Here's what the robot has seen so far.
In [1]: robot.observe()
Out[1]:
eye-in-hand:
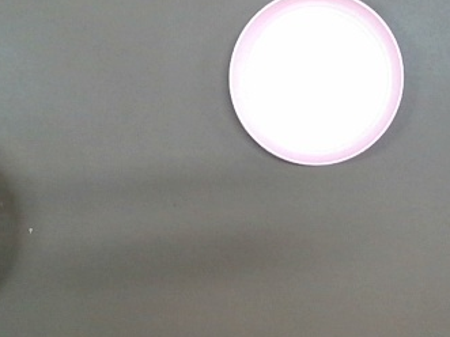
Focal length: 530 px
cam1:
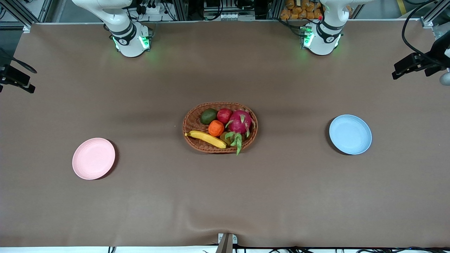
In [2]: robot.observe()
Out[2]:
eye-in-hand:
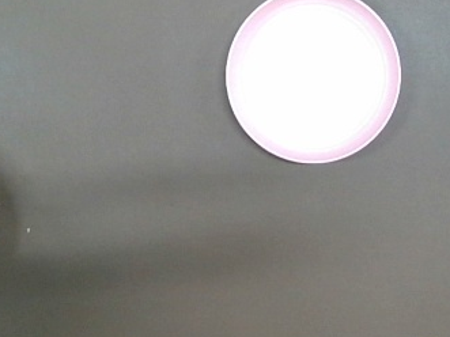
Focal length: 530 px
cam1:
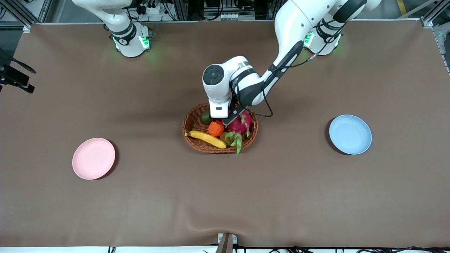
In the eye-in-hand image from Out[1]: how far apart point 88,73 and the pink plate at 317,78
Estimated: 10.5in.
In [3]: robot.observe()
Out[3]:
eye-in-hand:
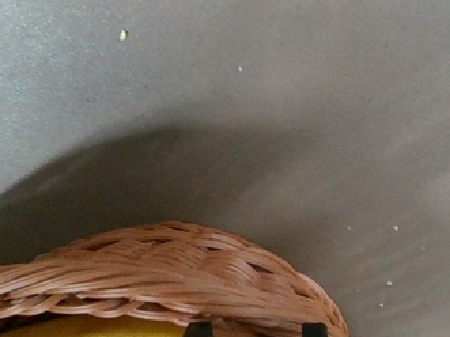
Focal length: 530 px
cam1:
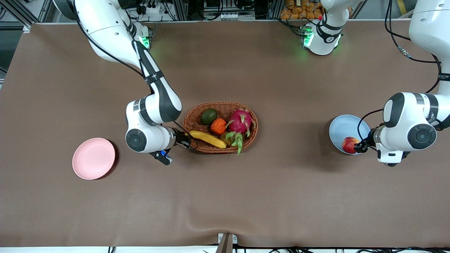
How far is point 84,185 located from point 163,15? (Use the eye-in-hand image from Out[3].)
Approximately 3.1in.
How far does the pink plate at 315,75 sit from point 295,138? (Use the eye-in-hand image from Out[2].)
Approximately 2.9in.
